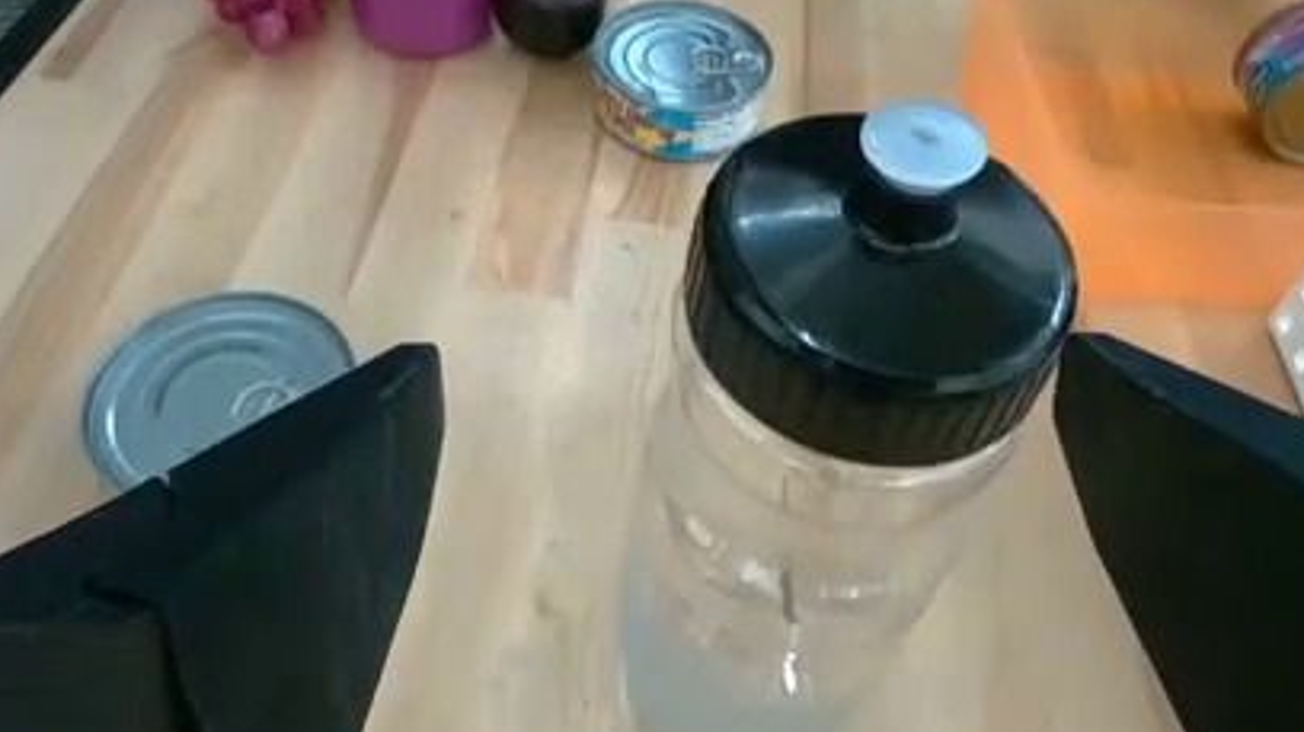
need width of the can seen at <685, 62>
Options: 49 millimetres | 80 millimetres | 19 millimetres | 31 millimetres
80 millimetres
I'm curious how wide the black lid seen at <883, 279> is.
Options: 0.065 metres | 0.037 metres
0.065 metres
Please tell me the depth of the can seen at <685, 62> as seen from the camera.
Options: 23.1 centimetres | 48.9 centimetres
48.9 centimetres
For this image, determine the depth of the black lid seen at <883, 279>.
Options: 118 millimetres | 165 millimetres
165 millimetres
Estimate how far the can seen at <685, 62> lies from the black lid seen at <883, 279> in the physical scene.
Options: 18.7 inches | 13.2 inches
13.2 inches
